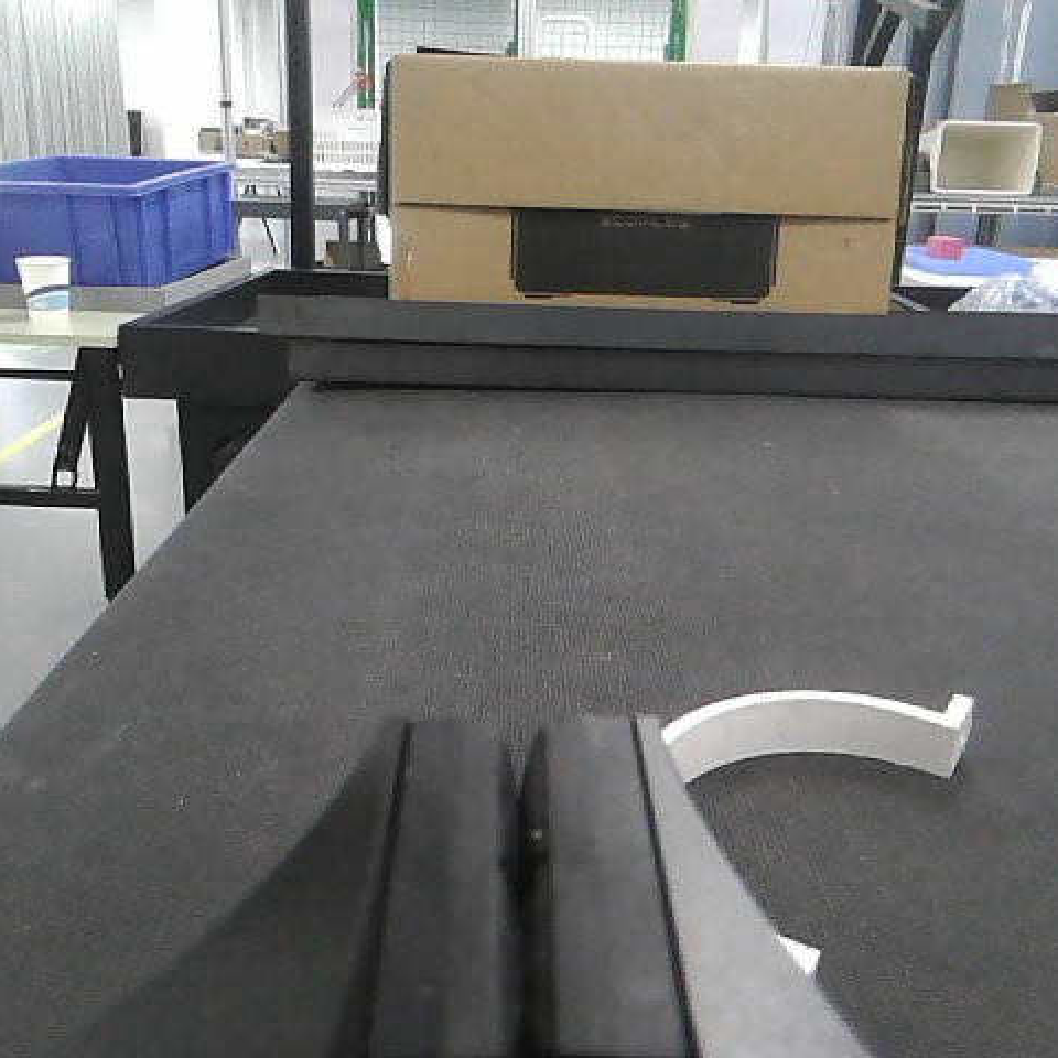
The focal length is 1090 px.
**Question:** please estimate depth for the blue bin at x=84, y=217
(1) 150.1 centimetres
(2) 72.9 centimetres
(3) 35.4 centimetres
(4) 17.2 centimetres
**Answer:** 1

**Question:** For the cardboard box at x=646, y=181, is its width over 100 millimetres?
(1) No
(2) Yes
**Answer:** 2

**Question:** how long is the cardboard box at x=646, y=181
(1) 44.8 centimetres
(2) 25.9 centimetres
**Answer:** 1

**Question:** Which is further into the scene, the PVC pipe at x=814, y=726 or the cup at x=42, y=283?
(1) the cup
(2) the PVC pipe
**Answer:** 1

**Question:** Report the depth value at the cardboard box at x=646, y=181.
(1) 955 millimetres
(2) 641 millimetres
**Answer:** 1

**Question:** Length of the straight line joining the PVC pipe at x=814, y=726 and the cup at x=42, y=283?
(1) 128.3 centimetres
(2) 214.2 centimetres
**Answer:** 1

